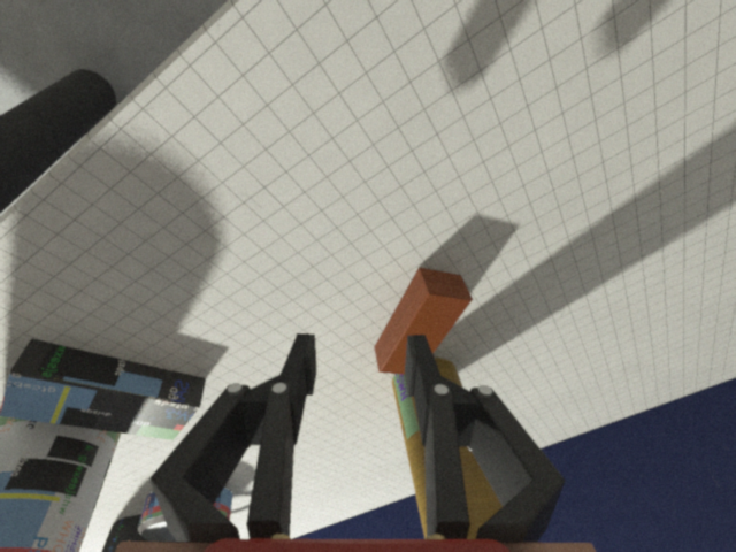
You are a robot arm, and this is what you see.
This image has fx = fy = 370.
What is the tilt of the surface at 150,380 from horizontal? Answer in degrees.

90

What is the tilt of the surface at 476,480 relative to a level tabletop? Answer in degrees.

90

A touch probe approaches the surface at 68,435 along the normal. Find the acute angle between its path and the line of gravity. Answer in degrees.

90

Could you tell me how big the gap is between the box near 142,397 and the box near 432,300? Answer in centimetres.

12

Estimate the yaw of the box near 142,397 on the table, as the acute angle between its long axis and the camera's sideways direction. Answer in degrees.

37

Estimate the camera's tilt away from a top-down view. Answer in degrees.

43

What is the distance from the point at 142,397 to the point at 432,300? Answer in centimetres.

19

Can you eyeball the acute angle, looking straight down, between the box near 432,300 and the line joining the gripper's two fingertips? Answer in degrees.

72

